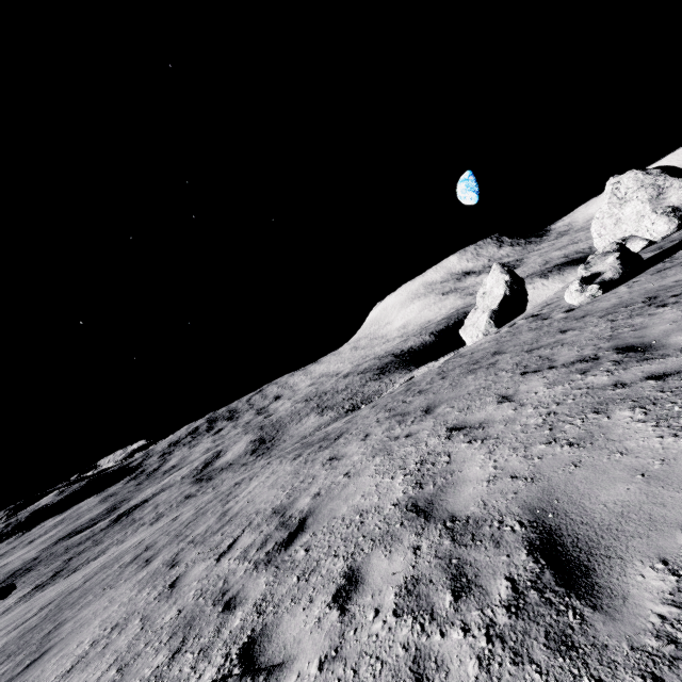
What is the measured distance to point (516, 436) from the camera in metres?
4.34

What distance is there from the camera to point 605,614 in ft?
5.94

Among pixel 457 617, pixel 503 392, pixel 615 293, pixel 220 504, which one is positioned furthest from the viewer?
pixel 220 504

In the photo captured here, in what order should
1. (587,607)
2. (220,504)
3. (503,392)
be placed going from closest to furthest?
(587,607) < (503,392) < (220,504)

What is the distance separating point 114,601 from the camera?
23.5 ft

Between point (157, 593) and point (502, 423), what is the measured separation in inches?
266

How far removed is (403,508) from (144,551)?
1092 centimetres

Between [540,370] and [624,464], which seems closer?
[624,464]

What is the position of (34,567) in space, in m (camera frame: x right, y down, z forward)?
(-61.88, 45.74, 68.88)

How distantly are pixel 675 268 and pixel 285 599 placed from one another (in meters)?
12.0

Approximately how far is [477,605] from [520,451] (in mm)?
2059

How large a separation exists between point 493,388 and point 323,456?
515 cm

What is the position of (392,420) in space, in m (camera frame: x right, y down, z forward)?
(1.39, 2.13, 9.15)

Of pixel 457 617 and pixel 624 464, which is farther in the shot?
pixel 624 464

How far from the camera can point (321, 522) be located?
5215 millimetres

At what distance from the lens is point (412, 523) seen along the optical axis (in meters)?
3.74

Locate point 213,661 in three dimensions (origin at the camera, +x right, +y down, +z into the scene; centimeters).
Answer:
(-124, 313, 333)

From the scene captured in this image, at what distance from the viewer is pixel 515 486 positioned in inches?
131

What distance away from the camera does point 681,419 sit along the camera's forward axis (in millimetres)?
2967

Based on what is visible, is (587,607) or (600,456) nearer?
(587,607)

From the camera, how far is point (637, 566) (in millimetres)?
1959

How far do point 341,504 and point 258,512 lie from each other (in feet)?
11.2

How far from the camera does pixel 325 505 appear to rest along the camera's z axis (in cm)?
582
